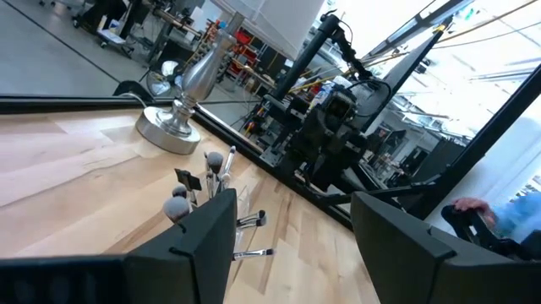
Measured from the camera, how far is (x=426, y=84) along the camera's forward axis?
3.871 m

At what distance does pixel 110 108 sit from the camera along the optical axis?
44.2 centimetres

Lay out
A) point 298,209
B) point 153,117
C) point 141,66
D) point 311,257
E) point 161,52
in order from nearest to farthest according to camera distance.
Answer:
point 311,257
point 153,117
point 298,209
point 141,66
point 161,52

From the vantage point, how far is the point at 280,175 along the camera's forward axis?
60.4 centimetres

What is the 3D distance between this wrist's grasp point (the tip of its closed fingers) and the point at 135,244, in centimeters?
21.4

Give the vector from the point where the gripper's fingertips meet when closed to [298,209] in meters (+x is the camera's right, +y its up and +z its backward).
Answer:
(0.038, -0.083, -0.405)

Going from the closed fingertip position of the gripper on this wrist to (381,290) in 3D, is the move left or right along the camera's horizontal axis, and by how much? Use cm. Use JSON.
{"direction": "right", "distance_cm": 2.4}

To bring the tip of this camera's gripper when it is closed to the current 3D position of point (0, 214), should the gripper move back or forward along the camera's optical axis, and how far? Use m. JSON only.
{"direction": "forward", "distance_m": 0.103}

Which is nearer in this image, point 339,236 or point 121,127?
point 121,127

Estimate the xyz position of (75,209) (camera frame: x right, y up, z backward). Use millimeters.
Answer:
(-184, -51, -252)

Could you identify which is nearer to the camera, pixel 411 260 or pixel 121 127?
pixel 411 260

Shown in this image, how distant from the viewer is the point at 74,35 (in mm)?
2693

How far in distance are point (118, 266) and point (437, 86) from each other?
14.871 ft

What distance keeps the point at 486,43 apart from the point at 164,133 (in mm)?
4331

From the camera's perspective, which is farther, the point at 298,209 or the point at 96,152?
the point at 298,209

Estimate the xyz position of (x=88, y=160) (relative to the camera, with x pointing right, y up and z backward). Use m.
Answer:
(-0.212, -0.006, -0.311)

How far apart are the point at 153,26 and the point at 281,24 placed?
3.538 meters

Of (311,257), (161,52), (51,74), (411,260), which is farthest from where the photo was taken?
(161,52)

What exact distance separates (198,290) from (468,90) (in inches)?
178.45

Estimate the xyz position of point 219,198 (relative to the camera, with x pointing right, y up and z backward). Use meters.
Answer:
(-0.019, -0.015, -0.095)

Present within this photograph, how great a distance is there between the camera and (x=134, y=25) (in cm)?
340.7

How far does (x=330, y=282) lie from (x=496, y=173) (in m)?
3.547

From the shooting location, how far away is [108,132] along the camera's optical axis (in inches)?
14.71

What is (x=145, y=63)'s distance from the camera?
3.149m

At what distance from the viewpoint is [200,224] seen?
0.244 feet

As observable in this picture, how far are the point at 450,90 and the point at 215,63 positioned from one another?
417.1 centimetres

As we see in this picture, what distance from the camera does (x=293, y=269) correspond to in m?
0.355
